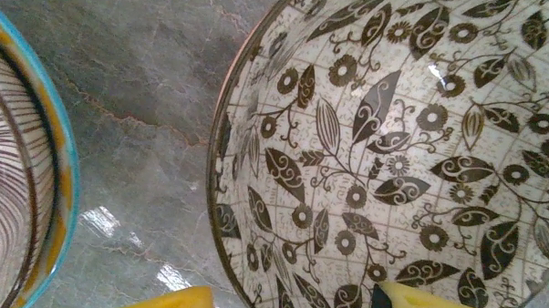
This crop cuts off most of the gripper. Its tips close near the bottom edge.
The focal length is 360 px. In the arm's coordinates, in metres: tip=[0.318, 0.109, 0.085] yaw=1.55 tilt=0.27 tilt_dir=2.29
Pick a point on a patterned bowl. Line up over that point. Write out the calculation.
Patterned bowl: pixel (53, 170)
Where the gripper would land: (260, 203)
Error right in the picture ≈ -0.060 m
Error up in the picture ≈ 0.035 m
Picture right, in the arm's axes = (cos(yaw), sin(yaw)) = (cos(1.55), sin(1.55)) = (0.021, 1.000)
Picture up, in the arm's axes = (-sin(yaw), cos(yaw)) = (-1.000, 0.021)
Move = error right × picture right + error up × picture up = -0.060 × (0.021, 1.000) + 0.035 × (-1.000, 0.021) = (-0.036, -0.059) m
Goal = tip + move = (0.318, 0.109) + (-0.036, -0.059) = (0.282, 0.050) m
Length of the move = √((-0.036)² + (-0.059)²) = 0.069 m
Lined up to begin with (within 0.02 m)? 0.069 ≥ 0.02, so no
